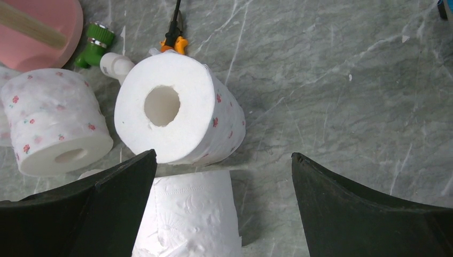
**In the camera image, which one lacks the other on its left side: the plain roll near (187, 228) or the rose-dotted paper towel roll near (62, 140)? Format: JSON**
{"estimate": "the rose-dotted paper towel roll"}

**Tracing a straight line with your finger from the plain roll near (187, 228) toward the rose-dotted paper towel roll near (62, 140), do you move right or left? Format: JSON**
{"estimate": "left"}

